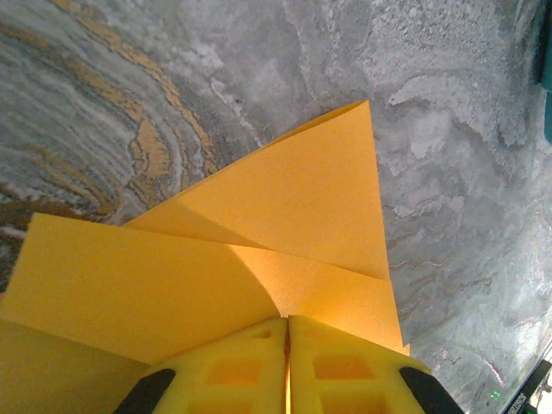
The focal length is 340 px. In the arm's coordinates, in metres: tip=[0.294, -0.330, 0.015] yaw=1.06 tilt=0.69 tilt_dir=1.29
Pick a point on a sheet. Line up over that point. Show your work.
Sheet: pixel (310, 198)
Going straight down, the gripper lands at: (283, 333)
Gap right in the picture ≈ 0.006 m
Gap up in the picture ≈ 0.038 m
Picture right, in the arm's axes = (cos(yaw), sin(yaw)) = (cos(1.06), sin(1.06)) = (0.489, 0.872)
Picture up, in the arm's axes = (-sin(yaw), cos(yaw)) = (-0.872, 0.489)
Move = gap right · picture right + gap up · picture up = 0.006 · (0.489, 0.872) + 0.038 · (-0.872, 0.489) = (-0.030, 0.024) m
New position = tip + move = (0.294, -0.330) + (-0.030, 0.024) = (0.264, -0.306) m
Length of the move = √((-0.030)² + 0.024²) = 0.038 m
Lined up before the move (within 0.02 m)? 0.038 ≥ 0.02, so no
